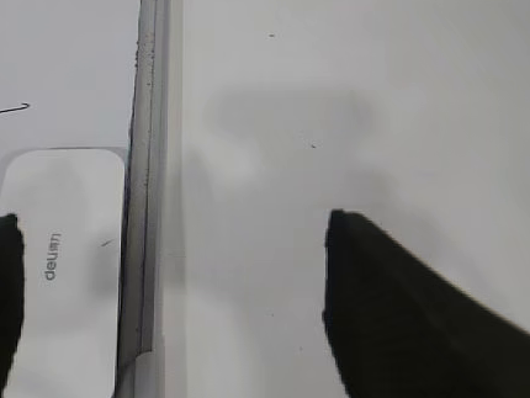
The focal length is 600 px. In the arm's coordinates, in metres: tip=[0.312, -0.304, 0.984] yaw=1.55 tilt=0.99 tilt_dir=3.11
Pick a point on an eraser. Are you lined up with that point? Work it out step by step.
Eraser: at (70, 279)
Spot straight below the gripper: (157, 395)
Gap right in the picture ≈ -0.040 m
Gap up in the picture ≈ 0.045 m
Picture right, in the arm's axes = (cos(yaw), sin(yaw)) = (cos(1.55), sin(1.55)) = (0.021, 1.000)
Picture up, in the arm's axes = (-sin(yaw), cos(yaw)) = (-1.000, 0.021)
Move = gap right × picture right + gap up × picture up = -0.040 × (0.021, 1.000) + 0.045 × (-1.000, 0.021) = (-0.046, -0.039) m
Goal = tip + move = (0.312, -0.304) + (-0.046, -0.039) = (0.266, -0.343) m
Length of the move = √((-0.046)² + (-0.039)²) = 0.060 m
Lined up (within 0.02 m)? 0.060 ≥ 0.02, so no
